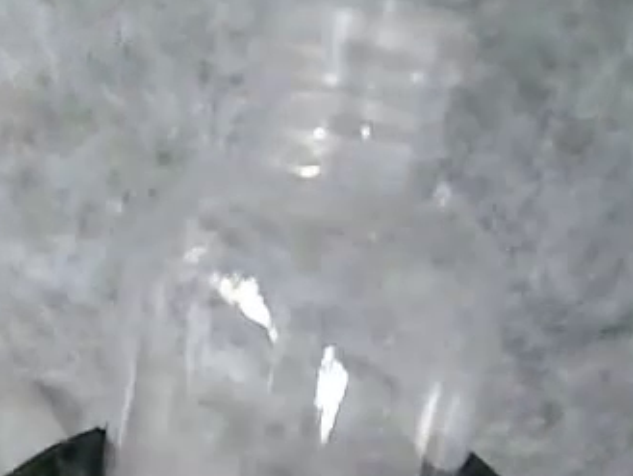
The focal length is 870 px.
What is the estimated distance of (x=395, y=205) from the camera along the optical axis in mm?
148

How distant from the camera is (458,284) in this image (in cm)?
15.7

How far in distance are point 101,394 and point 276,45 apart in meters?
0.089

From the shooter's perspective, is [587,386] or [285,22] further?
[587,386]

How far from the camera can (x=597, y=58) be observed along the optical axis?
0.433 feet

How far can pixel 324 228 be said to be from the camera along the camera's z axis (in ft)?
0.482

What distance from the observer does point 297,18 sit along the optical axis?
0.130 metres

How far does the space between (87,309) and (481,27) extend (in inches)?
3.49

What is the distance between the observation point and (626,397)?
0.171m

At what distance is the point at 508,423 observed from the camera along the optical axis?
0.178 meters

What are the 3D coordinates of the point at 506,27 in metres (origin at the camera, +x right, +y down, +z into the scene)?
(0.026, -0.029, 0.130)

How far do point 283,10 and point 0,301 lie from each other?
0.082 metres

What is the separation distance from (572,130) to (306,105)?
0.040m

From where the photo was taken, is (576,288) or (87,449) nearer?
(87,449)

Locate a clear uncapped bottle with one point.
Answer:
(295,322)

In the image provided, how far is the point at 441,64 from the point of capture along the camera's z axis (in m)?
0.133

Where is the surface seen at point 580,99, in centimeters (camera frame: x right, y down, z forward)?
(3.8, -2.0, 13.6)
